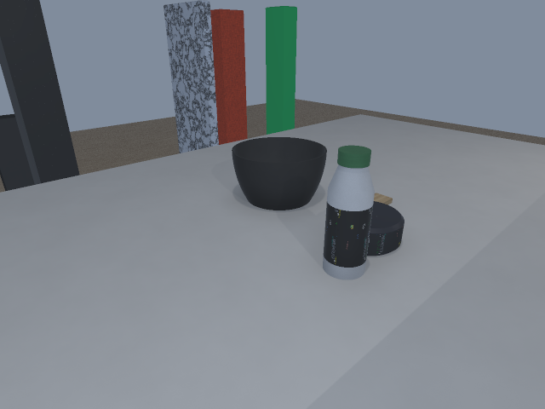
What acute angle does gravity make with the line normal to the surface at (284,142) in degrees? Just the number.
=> 87
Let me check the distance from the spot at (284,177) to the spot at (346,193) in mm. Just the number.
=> 156
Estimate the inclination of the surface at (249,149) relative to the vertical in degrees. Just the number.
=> 5
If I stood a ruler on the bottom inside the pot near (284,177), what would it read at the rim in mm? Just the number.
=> 67
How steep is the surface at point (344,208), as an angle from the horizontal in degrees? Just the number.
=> 89
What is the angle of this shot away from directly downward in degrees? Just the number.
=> 66
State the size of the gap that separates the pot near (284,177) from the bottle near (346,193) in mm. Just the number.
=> 111
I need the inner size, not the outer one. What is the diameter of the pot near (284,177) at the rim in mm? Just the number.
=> 133
